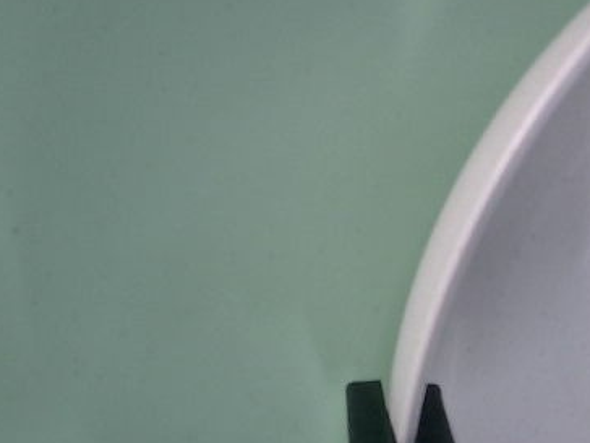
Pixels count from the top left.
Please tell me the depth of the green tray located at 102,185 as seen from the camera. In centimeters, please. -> approx. 15.0 cm
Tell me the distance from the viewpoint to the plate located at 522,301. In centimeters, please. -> approx. 17.4 cm
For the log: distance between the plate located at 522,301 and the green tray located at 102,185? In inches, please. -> approx. 3.8 in
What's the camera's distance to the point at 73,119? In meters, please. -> approx. 0.146 m
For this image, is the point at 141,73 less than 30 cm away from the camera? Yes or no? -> yes
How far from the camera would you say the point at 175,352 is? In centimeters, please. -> approx. 16.2 cm
